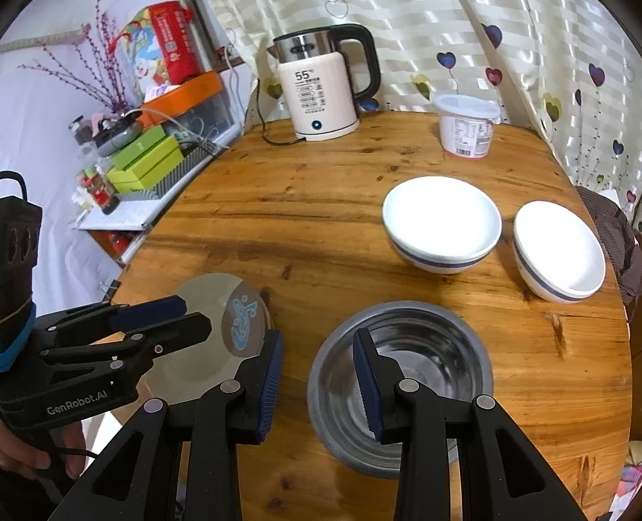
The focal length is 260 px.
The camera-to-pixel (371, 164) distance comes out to 39.4 cm.
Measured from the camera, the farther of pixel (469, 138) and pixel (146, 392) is pixel (469, 138).
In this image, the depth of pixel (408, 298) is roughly 23.4 cm.
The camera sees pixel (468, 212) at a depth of 22.5 cm.
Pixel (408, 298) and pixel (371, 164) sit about 24.9 cm from each other.
